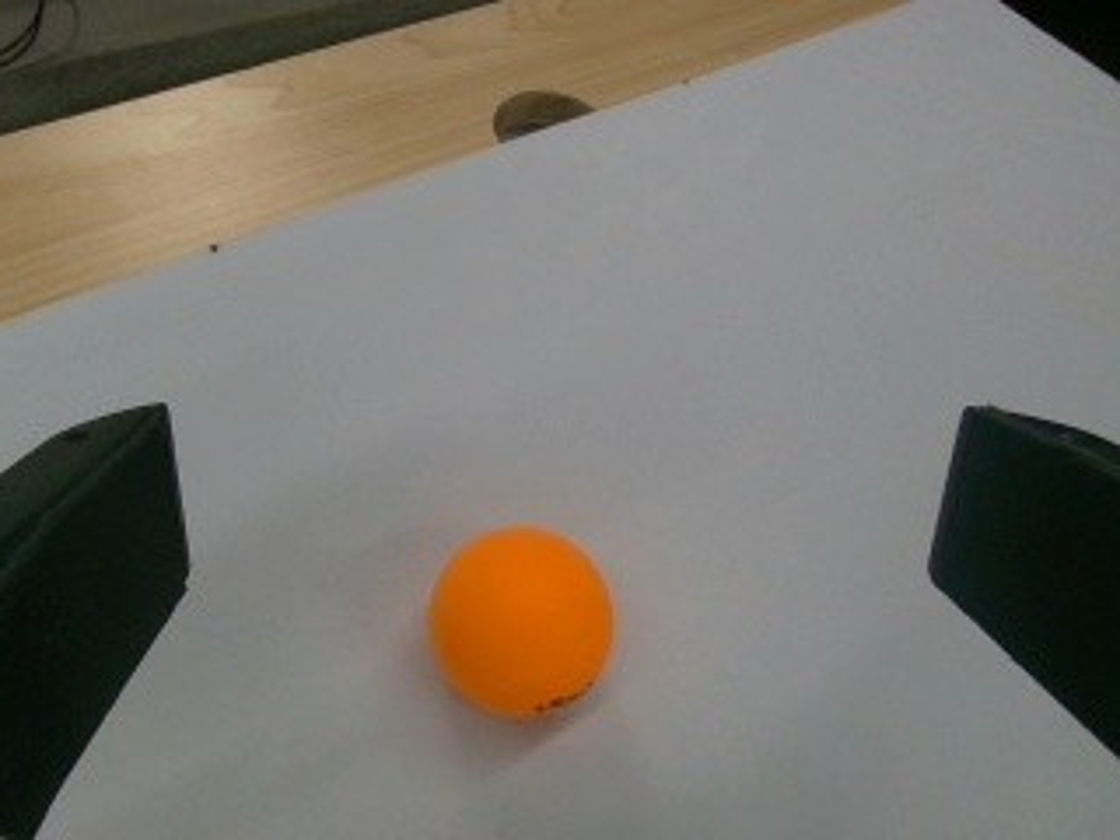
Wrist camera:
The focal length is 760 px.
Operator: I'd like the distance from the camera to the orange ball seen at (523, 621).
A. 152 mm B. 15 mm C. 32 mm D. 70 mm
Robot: A
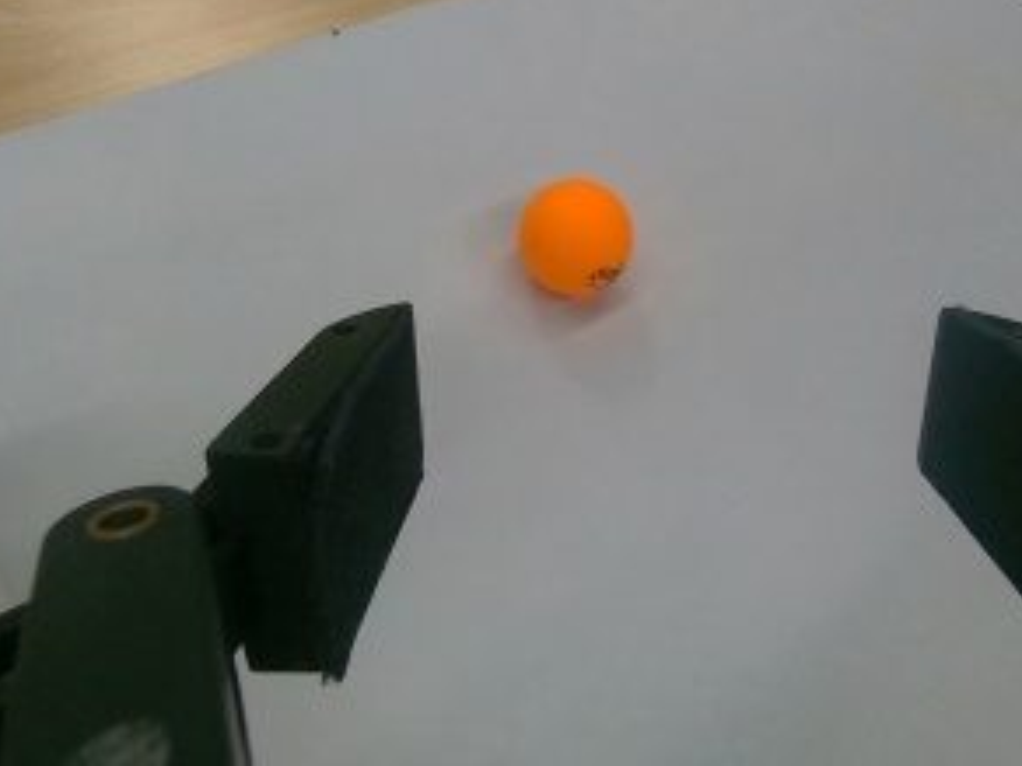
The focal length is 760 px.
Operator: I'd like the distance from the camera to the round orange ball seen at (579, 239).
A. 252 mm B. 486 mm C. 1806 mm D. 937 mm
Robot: A
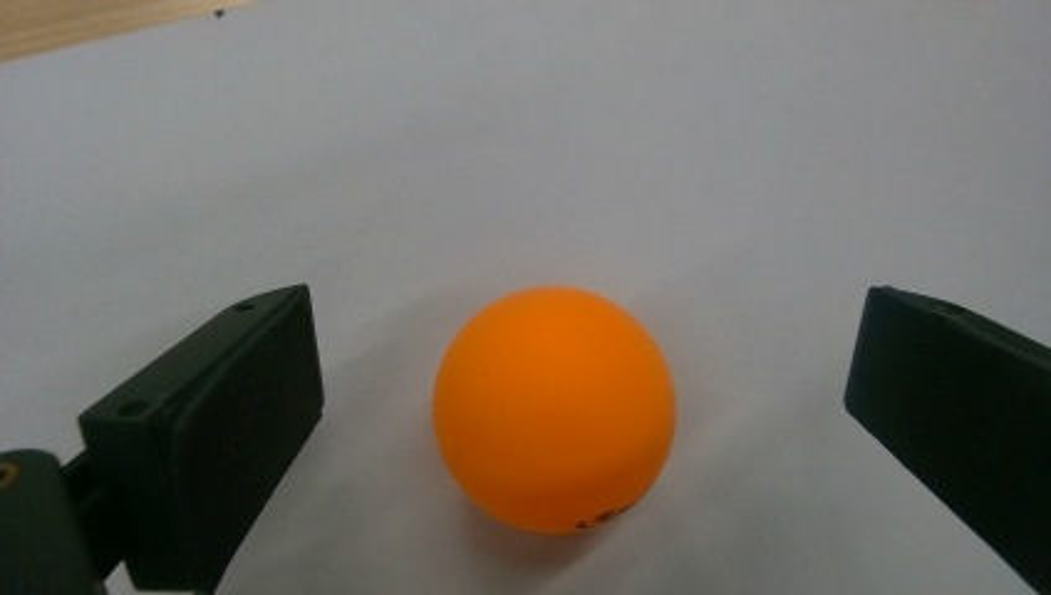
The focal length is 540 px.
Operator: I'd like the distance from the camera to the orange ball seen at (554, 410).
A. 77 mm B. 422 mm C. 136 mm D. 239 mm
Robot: A
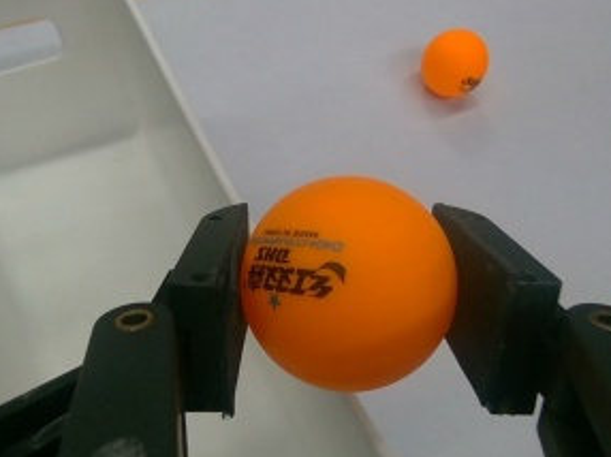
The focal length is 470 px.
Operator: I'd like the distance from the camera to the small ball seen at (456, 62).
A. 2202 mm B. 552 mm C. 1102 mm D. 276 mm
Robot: D
